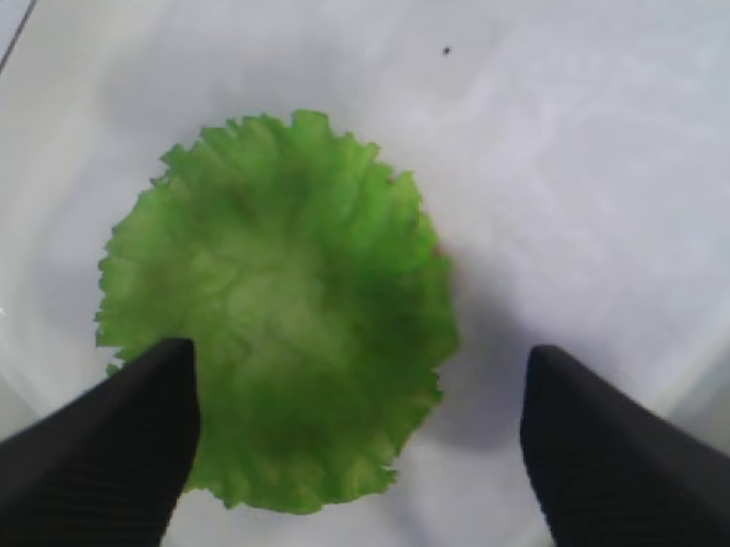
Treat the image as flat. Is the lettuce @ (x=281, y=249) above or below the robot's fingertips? The lettuce @ (x=281, y=249) appears above the robot's fingertips in the image.
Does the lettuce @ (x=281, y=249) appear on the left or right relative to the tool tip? Left.
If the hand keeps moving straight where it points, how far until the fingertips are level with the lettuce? About 63 millimetres, forward only.
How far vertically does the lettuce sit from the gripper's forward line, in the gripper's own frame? Roughly 2 millimetres up.
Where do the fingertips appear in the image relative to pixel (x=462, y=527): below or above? The fingertips appear above pixel (x=462, y=527) in the image.
